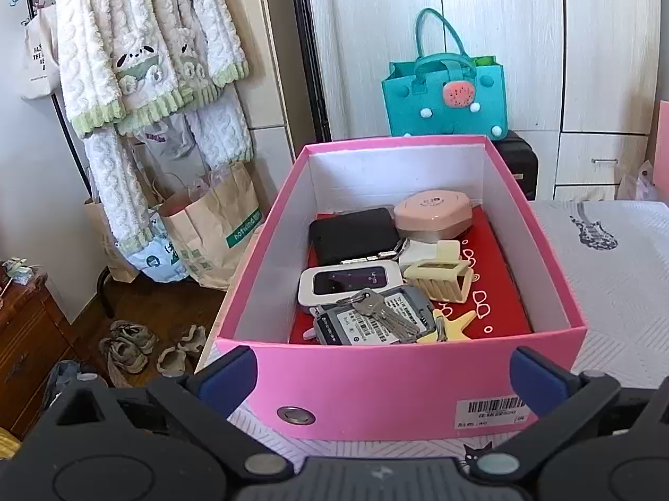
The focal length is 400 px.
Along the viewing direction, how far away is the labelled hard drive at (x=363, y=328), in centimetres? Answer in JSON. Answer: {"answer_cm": 31.8}
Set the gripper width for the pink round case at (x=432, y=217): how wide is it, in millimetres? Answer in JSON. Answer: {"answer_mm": 80}
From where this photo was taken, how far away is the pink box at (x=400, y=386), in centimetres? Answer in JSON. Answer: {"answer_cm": 21.4}
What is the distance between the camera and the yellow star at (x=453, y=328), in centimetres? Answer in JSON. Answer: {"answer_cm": 29.8}
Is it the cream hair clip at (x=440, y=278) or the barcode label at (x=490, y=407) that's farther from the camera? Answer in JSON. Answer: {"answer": "cream hair clip"}
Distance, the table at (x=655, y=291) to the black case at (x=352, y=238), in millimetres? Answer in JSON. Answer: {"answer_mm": 332}
